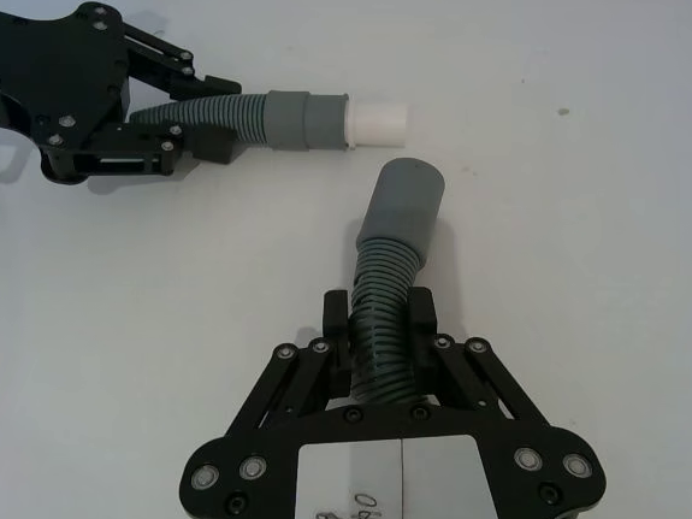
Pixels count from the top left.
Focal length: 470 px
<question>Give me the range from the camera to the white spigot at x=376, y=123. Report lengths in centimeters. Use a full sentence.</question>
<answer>In camera coordinates, the white spigot at x=376, y=123 has a depth of 19.4 centimeters.</answer>
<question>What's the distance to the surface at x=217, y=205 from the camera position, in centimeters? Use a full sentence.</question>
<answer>The camera is separated from the surface at x=217, y=205 by 20.3 centimeters.</answer>
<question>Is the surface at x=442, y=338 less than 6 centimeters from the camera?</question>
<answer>no</answer>
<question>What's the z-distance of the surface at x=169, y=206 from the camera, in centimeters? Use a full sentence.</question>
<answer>Measured from the camera, the surface at x=169, y=206 is 20.7 centimeters away.</answer>
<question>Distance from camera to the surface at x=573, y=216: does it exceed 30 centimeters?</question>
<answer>no</answer>
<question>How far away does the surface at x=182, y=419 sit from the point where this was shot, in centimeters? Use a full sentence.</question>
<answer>Looking through the camera, the surface at x=182, y=419 is about 16.1 centimeters away.</answer>
